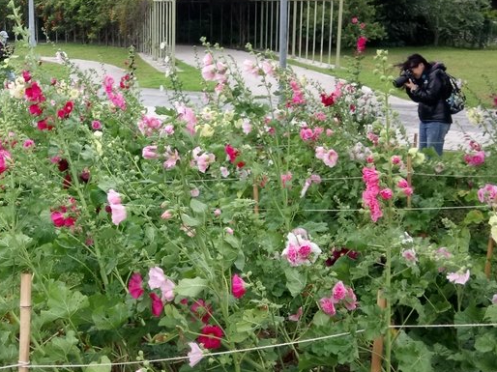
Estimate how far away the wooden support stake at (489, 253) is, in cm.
259.8
